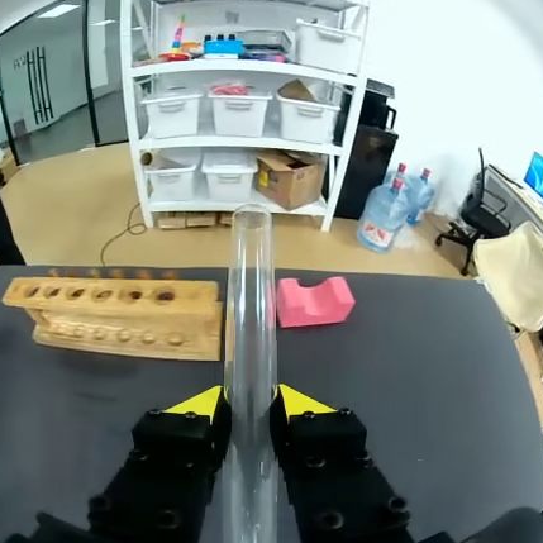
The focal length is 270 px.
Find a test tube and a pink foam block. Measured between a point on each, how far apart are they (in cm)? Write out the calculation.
Test tube: pixel (248, 470), depth ≈ 9.1 cm
Pink foam block: pixel (328, 303), depth ≈ 29.6 cm
Difference in the image plane ≈ 10.2 cm
Depth difference = 29.6 - 9.1 = 20.5 cm
Total distance = sqrt(difference in the image plane^2 + depth difference^2) = sqrt(10.2^2 + 20.5^2) = 22.9 cm
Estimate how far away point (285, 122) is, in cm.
112.3
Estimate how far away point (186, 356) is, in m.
0.262
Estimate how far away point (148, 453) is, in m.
0.067
